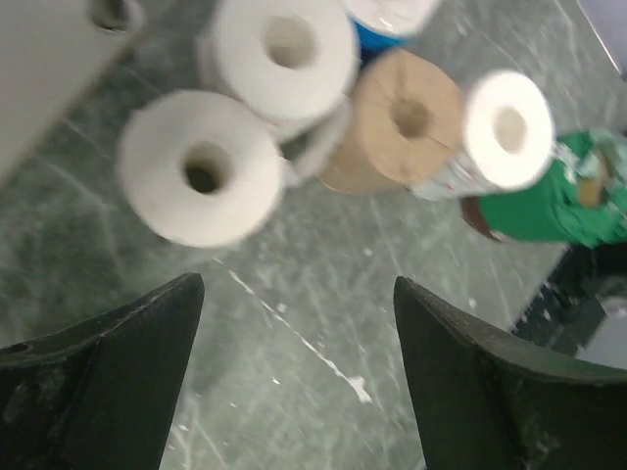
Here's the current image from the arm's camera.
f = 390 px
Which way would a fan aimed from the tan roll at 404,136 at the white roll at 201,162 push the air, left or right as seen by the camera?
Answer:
left
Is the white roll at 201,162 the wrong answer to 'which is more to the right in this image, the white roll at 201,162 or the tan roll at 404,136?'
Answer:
yes
